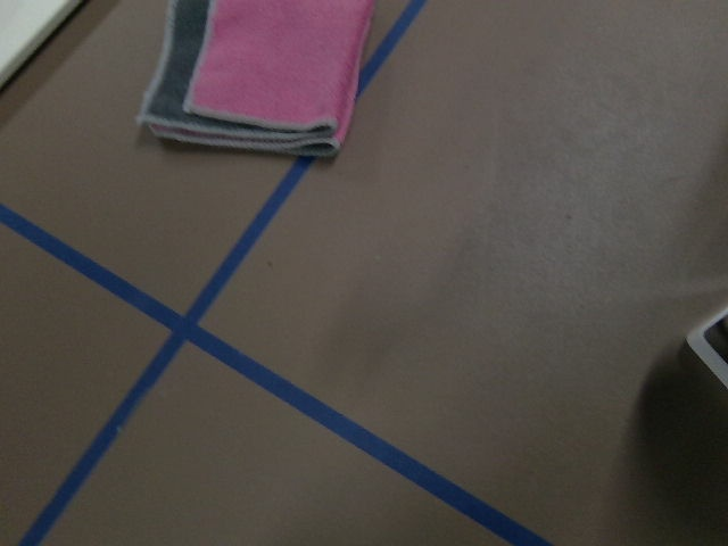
Along the camera's viewing axis, the spot at column 284, row 295 is 12 inches out.
Relative to the camera, the spot at column 315, row 358 sits at a depth of 11 inches.
The spot at column 416, row 309 has a depth from the camera of 11 inches.
A straight line from the spot at column 98, row 245 to the spot at column 416, row 309 would be 8 inches long.
The spot at column 281, row 211 appears at a camera distance of 12 inches.
